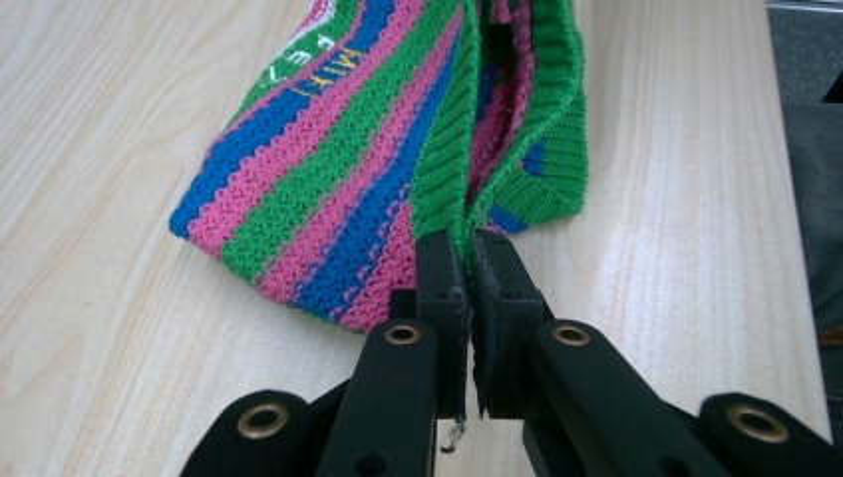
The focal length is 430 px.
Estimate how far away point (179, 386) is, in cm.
14.0
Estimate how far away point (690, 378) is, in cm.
12.8
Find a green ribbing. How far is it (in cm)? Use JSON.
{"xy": [311, 179], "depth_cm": 14.7}
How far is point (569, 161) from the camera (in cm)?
14.7
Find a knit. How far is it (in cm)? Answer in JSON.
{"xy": [352, 163], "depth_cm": 15.1}
